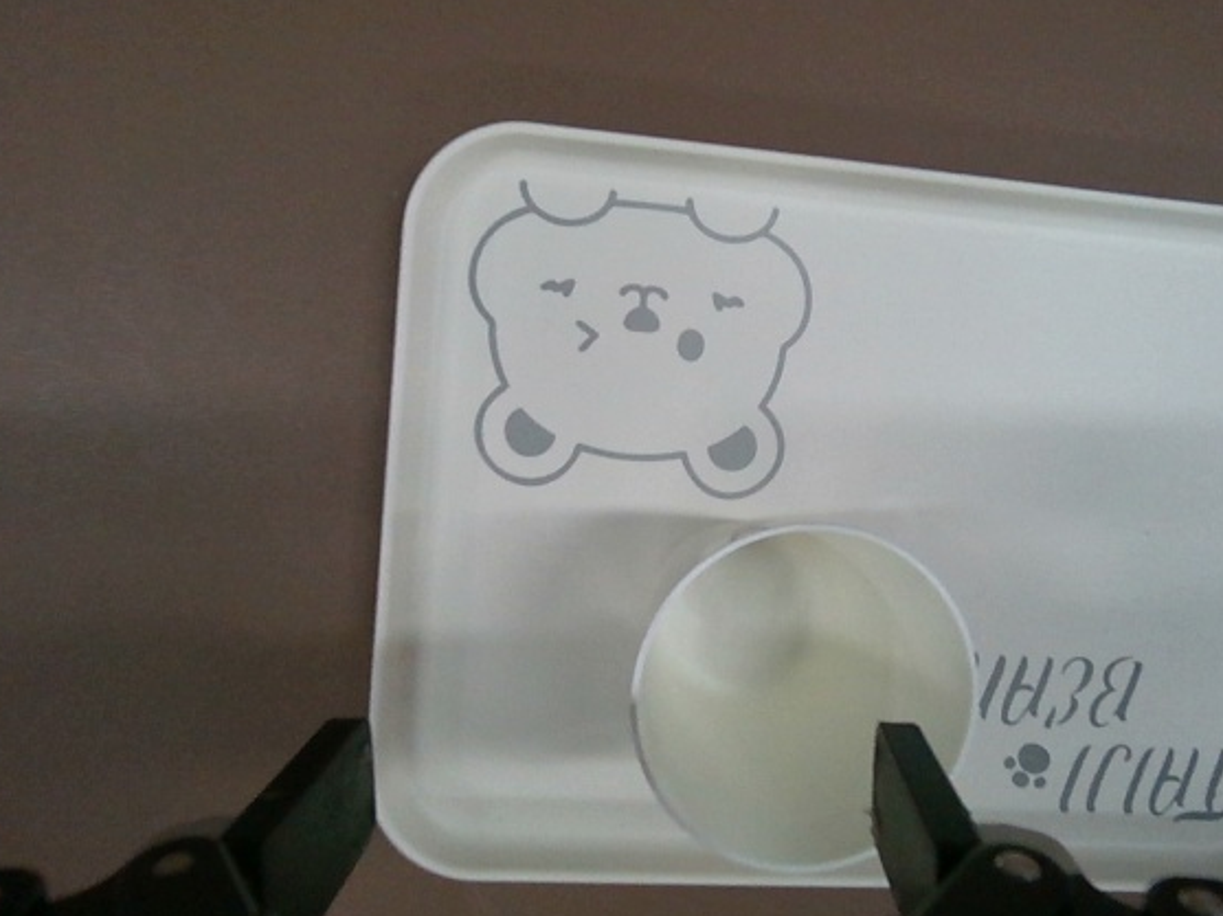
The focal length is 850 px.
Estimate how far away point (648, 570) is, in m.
0.262
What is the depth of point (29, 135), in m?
0.241
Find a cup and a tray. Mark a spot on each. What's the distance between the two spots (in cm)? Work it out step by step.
Cup: at (798, 701), depth: about 26.0 cm
Tray: at (1022, 396), depth: about 27.3 cm
Offset in the image plane: about 12.0 cm
Depth offset = 27.3 - 26.0 = 1.3 cm
Distance = sqrt(offset in the image plane^2 + depth offset^2) = sqrt(12.0^2 + 1.3^2) = 12.1 cm
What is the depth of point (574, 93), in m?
0.257
